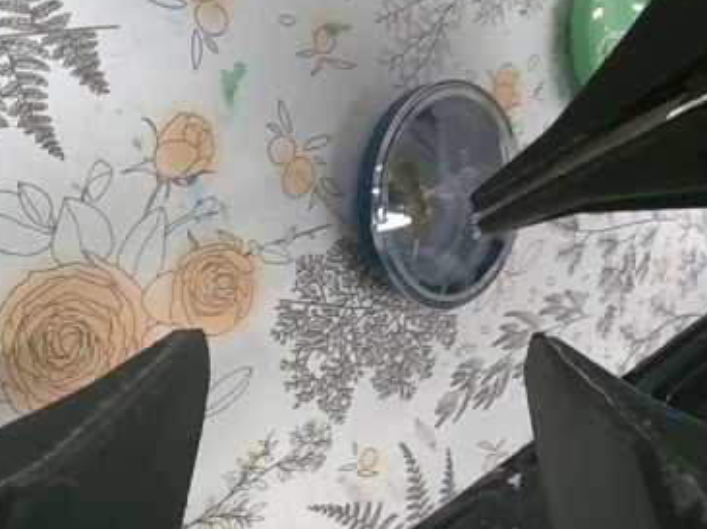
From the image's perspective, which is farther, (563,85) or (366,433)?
(563,85)

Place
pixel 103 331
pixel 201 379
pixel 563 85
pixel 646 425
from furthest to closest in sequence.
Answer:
pixel 563 85
pixel 103 331
pixel 201 379
pixel 646 425

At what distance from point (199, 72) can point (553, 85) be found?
0.165 meters

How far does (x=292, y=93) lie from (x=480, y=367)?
137 mm

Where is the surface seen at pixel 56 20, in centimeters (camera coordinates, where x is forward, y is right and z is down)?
(17.4, -6.8, -5.6)

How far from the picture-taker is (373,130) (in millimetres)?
241

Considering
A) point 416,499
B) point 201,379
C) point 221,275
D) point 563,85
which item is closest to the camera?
point 201,379

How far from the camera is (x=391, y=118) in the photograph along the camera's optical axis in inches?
9.31

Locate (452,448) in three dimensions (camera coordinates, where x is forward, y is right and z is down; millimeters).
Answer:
(293, 39, 71)

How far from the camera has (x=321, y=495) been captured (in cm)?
24.9

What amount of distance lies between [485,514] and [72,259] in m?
0.213

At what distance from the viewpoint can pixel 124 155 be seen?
189mm

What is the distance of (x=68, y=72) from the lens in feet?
0.582

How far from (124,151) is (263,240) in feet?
0.161

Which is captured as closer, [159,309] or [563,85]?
[159,309]

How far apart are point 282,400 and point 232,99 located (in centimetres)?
9.1

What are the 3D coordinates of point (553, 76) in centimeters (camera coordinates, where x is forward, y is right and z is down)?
(30.8, 8.2, -7.7)

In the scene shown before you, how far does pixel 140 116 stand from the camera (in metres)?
0.190

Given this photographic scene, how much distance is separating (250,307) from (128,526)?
0.380ft

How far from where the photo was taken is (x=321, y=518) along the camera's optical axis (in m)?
0.250

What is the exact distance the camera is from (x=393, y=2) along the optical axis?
243 millimetres

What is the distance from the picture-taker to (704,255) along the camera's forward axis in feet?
1.423

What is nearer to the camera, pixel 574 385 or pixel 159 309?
pixel 574 385
